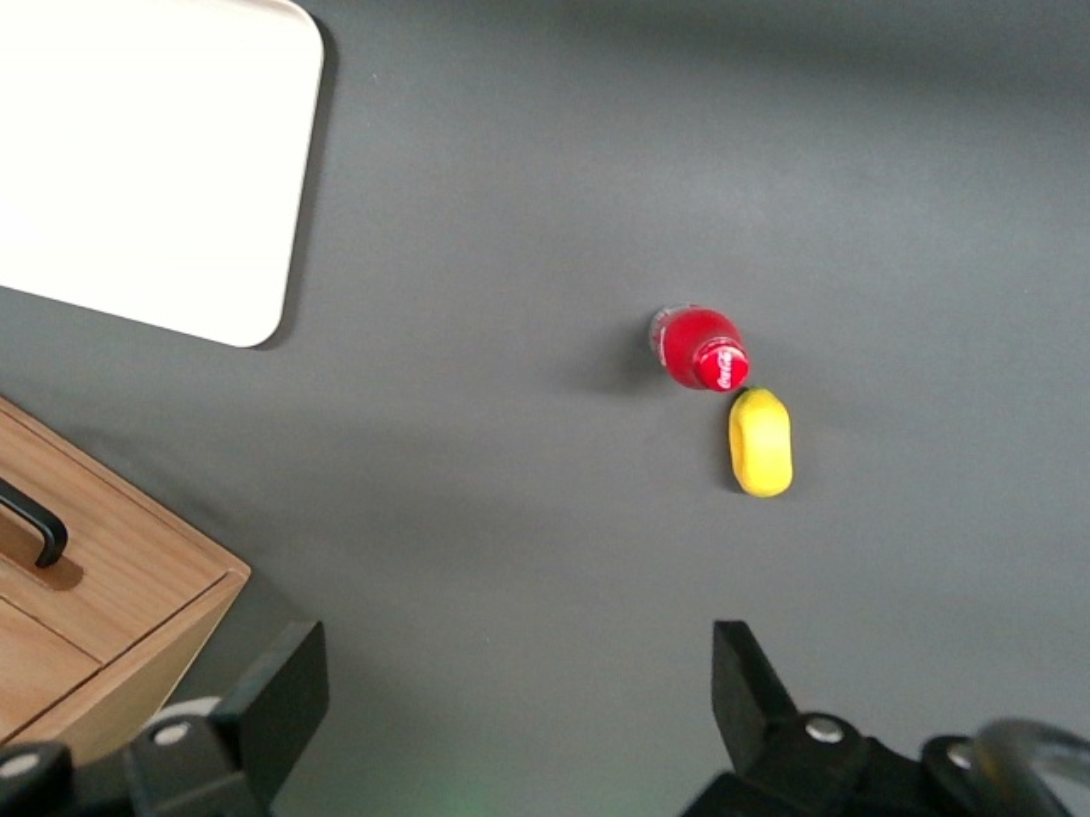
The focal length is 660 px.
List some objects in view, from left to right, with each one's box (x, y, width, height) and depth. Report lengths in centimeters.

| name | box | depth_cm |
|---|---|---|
| wooden drawer cabinet | [0, 400, 249, 363] | 42.6 |
| white tray | [0, 0, 324, 347] | 50.7 |
| red bottle | [651, 305, 98, 86] | 35.3 |
| yellow mango | [729, 388, 65, 109] | 48.4 |

